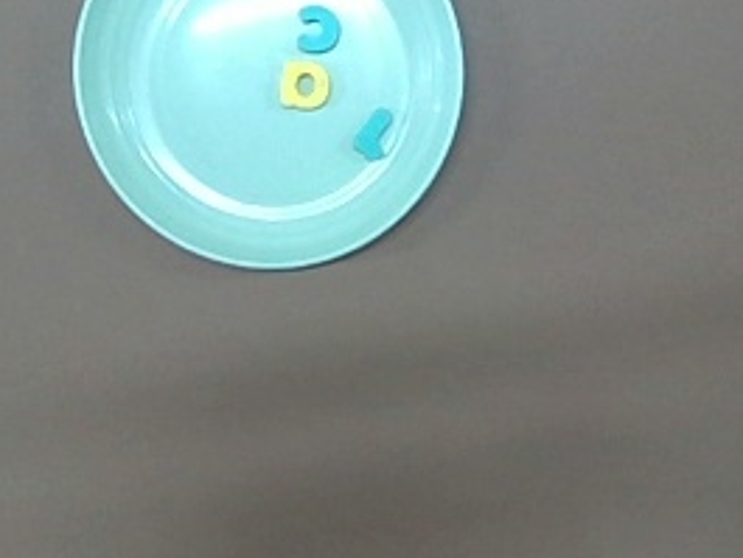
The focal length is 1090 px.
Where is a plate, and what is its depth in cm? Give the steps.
Position in the image: (267, 60)
Edge pixels: (74, 71), (461, 71)
Size in pixels = 461 − 74 = 387 px
Real size ≈ 19.6 cm
Distance from the camera = focal length × real size / size in pixels = 1090 × 19.6 / 387 = 55.2 cm
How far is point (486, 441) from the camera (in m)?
0.602
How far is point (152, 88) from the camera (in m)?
0.566
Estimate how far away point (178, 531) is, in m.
0.609
